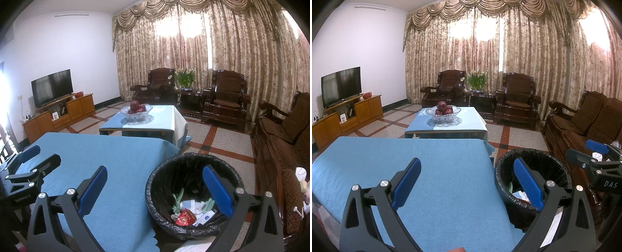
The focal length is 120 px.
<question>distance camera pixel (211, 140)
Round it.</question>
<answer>5 ft.</answer>
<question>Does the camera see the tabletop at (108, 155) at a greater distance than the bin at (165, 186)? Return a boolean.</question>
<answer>True</answer>
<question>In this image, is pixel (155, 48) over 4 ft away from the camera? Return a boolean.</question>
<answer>True</answer>
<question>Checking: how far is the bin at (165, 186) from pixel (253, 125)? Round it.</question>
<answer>8 ft.</answer>
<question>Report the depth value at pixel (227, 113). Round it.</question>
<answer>5 ft.</answer>
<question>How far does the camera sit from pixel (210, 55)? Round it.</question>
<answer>7 ft.</answer>
